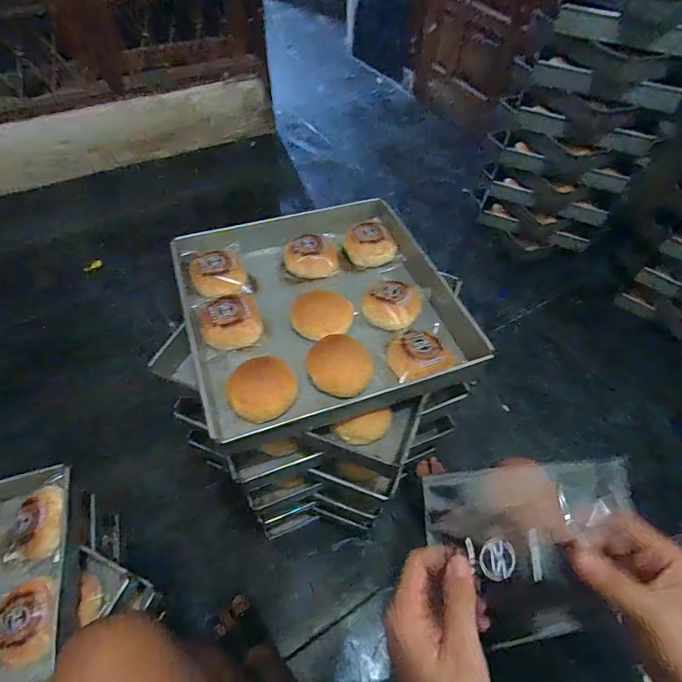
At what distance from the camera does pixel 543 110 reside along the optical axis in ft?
4.348

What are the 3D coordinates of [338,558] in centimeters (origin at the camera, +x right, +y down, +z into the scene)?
(-0.4, 48.4, 91.9)

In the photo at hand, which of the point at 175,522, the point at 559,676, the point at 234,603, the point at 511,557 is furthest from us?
the point at 175,522

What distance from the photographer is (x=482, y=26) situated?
1.944m

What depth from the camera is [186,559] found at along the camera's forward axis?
92.1 centimetres

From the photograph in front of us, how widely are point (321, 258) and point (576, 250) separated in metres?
1.224

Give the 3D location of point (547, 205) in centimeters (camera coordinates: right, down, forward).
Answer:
(73.5, -48.3, 146.7)

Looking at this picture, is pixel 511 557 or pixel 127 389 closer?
pixel 511 557

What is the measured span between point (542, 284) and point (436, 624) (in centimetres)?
160.6

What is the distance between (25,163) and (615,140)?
7.051ft

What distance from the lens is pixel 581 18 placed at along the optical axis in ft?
3.894

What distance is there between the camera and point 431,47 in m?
2.341

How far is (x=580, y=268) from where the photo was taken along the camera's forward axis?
1560 mm

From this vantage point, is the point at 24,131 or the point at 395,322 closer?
the point at 395,322

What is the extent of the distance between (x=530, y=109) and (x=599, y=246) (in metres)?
0.534

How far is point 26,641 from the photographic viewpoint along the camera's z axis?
546 millimetres

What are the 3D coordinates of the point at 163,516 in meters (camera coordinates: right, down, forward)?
(-0.406, 0.404, 0.948)

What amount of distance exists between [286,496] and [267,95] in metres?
1.931

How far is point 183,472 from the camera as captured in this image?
1026 millimetres

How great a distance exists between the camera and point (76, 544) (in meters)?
0.631

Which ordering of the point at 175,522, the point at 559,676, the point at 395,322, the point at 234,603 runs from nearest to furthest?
the point at 559,676, the point at 395,322, the point at 234,603, the point at 175,522

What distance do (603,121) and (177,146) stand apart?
1.747m

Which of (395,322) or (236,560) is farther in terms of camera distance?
(236,560)
